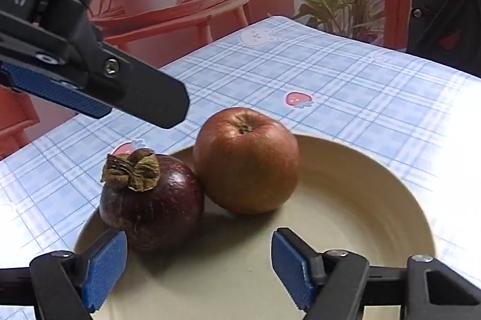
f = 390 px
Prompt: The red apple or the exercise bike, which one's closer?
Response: The red apple

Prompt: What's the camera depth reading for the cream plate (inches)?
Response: ~8.0 in

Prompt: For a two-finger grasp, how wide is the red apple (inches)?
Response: ~2.4 in

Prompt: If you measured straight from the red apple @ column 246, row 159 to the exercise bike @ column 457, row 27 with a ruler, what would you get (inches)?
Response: ~42.6 in

